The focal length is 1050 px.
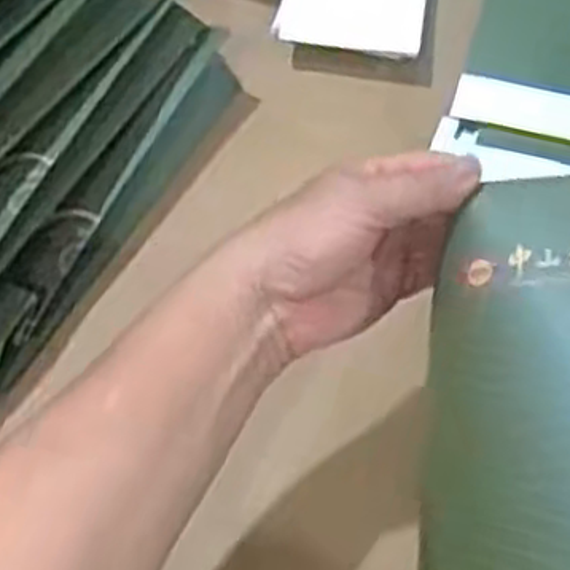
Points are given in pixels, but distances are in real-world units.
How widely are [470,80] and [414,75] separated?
0.212 feet

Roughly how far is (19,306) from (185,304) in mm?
168

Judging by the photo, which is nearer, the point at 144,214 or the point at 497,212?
the point at 497,212

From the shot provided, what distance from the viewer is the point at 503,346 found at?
412mm

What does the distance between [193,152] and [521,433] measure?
311 mm

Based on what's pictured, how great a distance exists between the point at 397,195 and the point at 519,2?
30.3 centimetres

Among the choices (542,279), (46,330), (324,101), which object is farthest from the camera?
(324,101)

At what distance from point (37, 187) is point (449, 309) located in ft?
0.760

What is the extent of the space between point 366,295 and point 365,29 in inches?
11.28

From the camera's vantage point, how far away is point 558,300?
0.405m

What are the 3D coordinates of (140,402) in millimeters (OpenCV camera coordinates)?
(-52, 42, 384)

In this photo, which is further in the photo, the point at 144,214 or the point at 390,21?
the point at 390,21

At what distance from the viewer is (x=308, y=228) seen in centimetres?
41.5

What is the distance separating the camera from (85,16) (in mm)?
568

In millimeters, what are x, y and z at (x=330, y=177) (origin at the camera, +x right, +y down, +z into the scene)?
(19, -45, 437)

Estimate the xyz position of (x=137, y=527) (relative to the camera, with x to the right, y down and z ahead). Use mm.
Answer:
(-52, 86, 375)

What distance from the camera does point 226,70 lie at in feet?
2.196

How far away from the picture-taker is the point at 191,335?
0.401 metres

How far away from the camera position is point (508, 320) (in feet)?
1.352

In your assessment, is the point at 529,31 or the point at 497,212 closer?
the point at 497,212

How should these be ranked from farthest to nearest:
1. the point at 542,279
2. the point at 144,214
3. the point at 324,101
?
the point at 324,101 → the point at 144,214 → the point at 542,279

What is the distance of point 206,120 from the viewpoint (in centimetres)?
65.3

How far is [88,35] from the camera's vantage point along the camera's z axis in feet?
1.864
